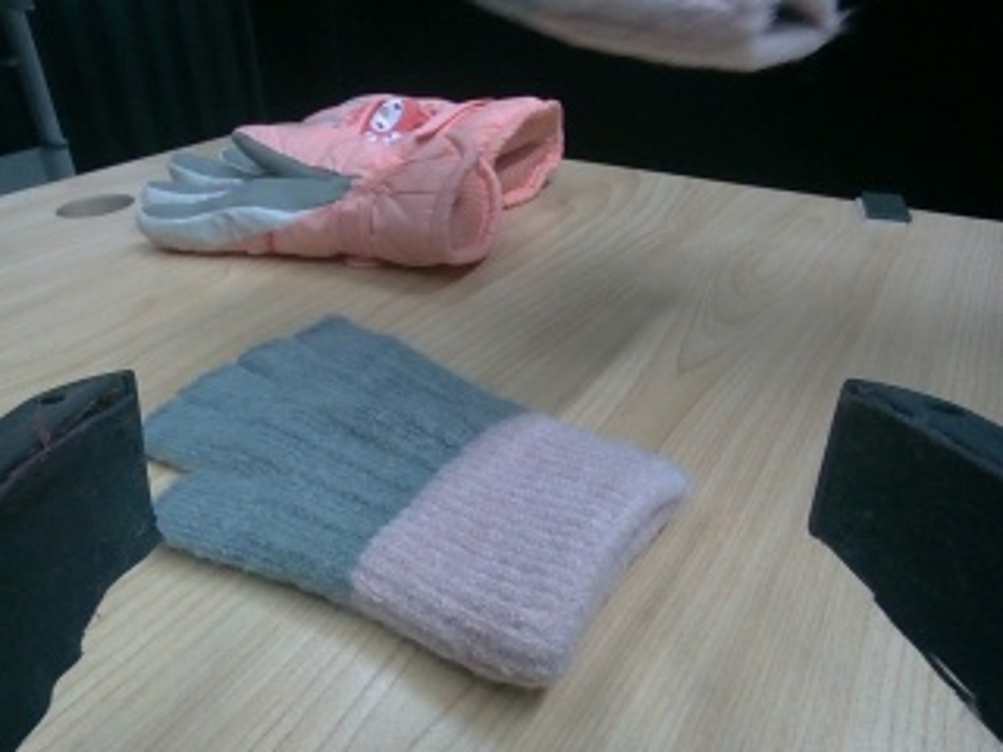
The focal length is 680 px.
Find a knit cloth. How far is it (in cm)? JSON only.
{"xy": [380, 487], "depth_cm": 18.3}
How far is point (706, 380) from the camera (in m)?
0.24
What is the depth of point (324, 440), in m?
0.21
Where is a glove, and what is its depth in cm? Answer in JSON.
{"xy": [368, 183], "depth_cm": 33.3}
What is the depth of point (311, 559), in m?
0.17
